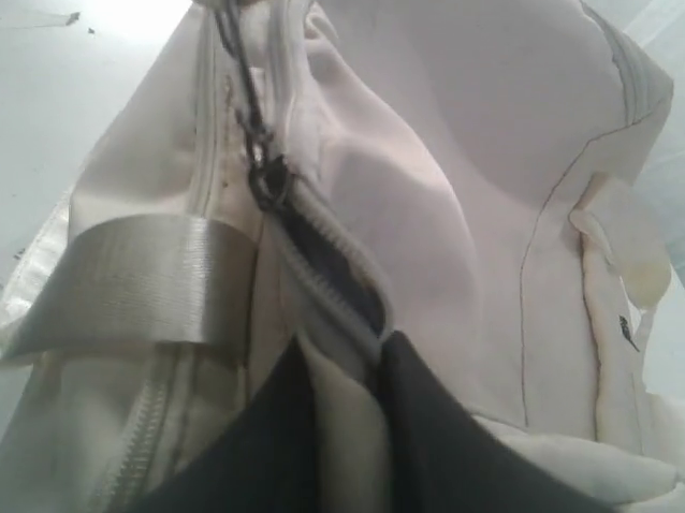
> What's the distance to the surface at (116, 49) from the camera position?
38.8 centimetres
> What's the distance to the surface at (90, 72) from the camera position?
36.6 centimetres
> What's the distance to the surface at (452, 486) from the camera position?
6.5 centimetres
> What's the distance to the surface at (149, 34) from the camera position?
41.2 centimetres
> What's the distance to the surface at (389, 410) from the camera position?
9.4 centimetres
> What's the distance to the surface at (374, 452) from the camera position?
9.1 centimetres
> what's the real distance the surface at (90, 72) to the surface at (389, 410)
36.3 centimetres
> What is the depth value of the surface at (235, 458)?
7.3 centimetres
